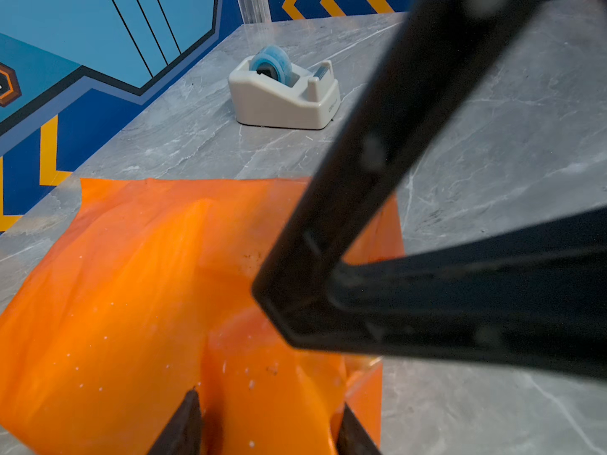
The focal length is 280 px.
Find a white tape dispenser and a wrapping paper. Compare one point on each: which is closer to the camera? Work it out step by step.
White tape dispenser: pixel (282, 94), depth ≈ 29.0 cm
Wrapping paper: pixel (115, 306), depth ≈ 12.4 cm
Comparison: 12.4 < 29.0
Closer to the camera: wrapping paper
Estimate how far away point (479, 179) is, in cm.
21.3
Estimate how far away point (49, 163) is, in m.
0.387
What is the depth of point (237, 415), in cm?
8.2
